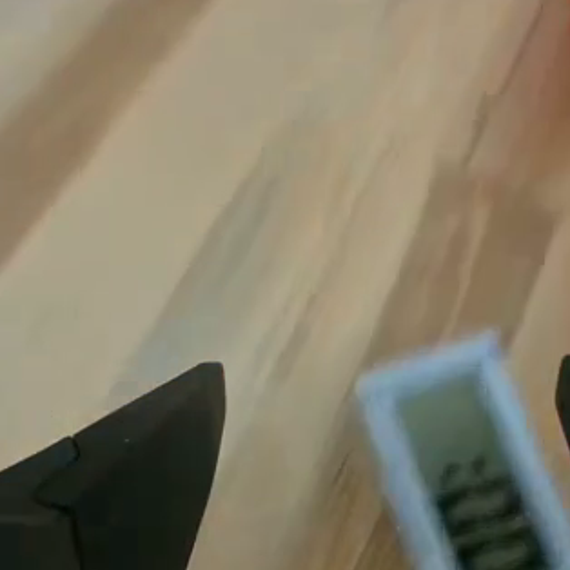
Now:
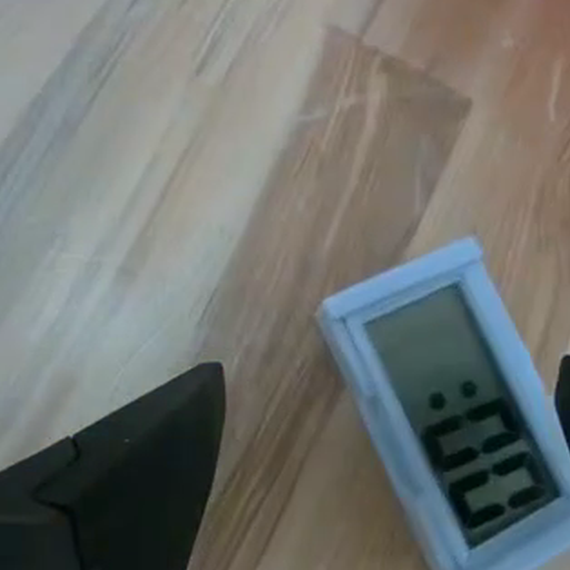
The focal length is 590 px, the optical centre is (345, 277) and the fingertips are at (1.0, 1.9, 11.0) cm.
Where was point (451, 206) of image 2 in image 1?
[547, 306]
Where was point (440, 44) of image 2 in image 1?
[533, 167]
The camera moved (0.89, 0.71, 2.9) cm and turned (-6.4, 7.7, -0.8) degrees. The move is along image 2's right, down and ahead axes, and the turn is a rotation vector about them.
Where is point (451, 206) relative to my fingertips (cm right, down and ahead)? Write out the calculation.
Same point in image 1: (547, 306)
Lens distortion: small
Corrected for the turn = (547, 306) rotated by (6.4, -7.7, 0.8) degrees = (462, 242)
Shift in y = 242 − 206 = 36 px
Pixels from centre = 242 − 277 = -35 px
Depth = (focal length × move down − pixels from centre × move ahead) / shift = (590 × 0.71 − (-35) × 2.9) / 36 = (418.9 − (-101.5)) / 36 = 520.4 / 36 = 14.5 cm
Right of the camera = (x − centre x) × depth / focal length = (451 − 345) × 14.5 / 590 = 2.6 cm
Down from the camera = (y − centre y) × depth / focal length = (206 − 277) × 14.5 / 590 = -1.7 cm
From the fingertips = (right, down, depth) − fingertips = (2.6, -1.7, 14.5) − (1.0, 1.9, 11.0) = (1.6, -3.6, 3.5) cm
Would closing now pinch that exact spot? no
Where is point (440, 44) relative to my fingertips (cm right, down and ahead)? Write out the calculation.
Same point in image 1: (533, 167)
Lens distortion: small
Corrected for the turn = (533, 167) rotated by (6.4, -7.7, 0.8) degrees = (454, 104)
Shift in y = 104 − 44 = 60 px
Pixels from centre = 104 − 277 = -173 px
Depth = (focal length × move down − pixels from centre × move ahead) / shift = (590 × 0.71 − (-173) × 2.9) / 60 = (418.9 − (-501.7)) / 60 = 920.6 / 60 = 15.3 cm
Right of the camera = (x − centre x) × depth / focal length = (440 − 345) × 15.3 / 590 = 2.5 cm
Down from the camera = (y − centre y) × depth / focal length = (44 − 277) × 15.3 / 590 = -6.0 cm
From the fingertips = (right, down, depth) − fingertips = (2.5, -6.0, 15.3) − (1.0, 1.9, 11.0) = (1.5, -7.9, 4.3) cm
Would closing now pinch that exact spot? no
